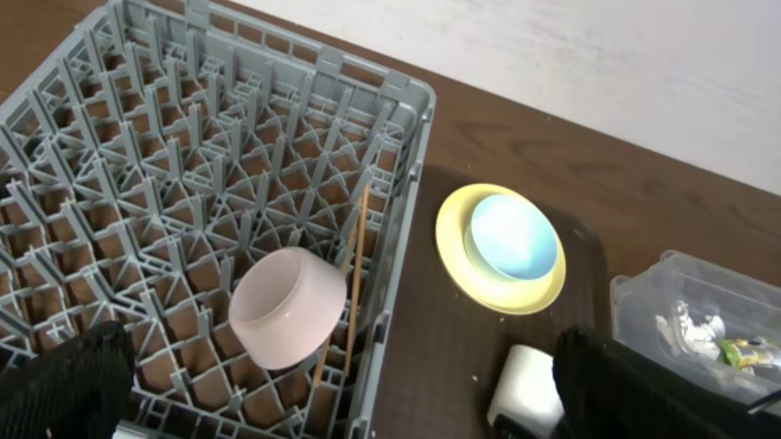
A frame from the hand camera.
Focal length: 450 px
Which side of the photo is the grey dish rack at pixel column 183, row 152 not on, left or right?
right
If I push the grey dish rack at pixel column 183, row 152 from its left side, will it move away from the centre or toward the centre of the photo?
toward the centre
